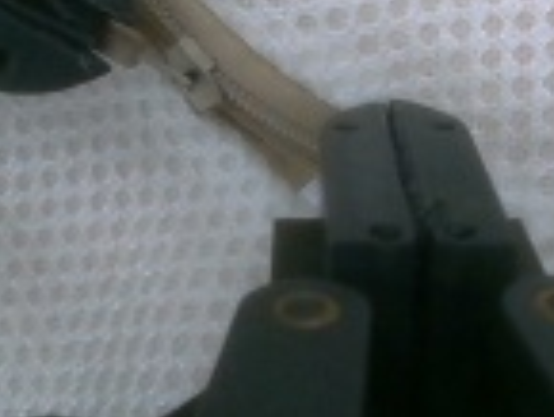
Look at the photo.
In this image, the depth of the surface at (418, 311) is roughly 7.2 cm.
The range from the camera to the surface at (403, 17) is 10.3 cm.
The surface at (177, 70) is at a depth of 10.8 cm.
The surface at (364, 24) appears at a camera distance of 10.5 cm.
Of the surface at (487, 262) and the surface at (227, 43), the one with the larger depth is the surface at (227, 43).
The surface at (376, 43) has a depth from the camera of 10.5 cm.
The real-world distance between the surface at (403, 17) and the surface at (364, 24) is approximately 0.5 cm.
